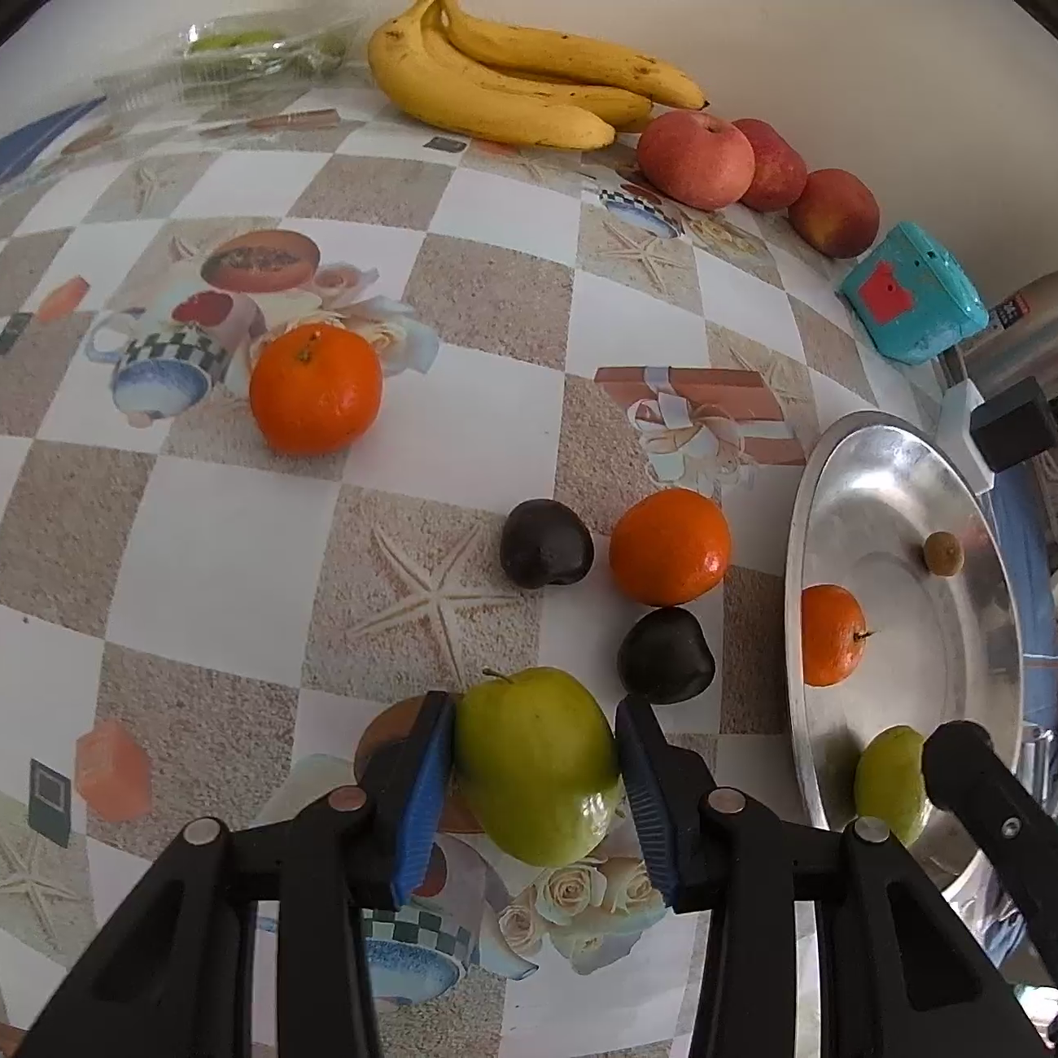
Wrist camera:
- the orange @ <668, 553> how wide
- 36 mm
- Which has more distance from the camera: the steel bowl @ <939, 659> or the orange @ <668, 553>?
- the steel bowl
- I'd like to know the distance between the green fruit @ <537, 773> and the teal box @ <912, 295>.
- 355 mm
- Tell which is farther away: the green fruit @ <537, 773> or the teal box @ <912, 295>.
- the teal box
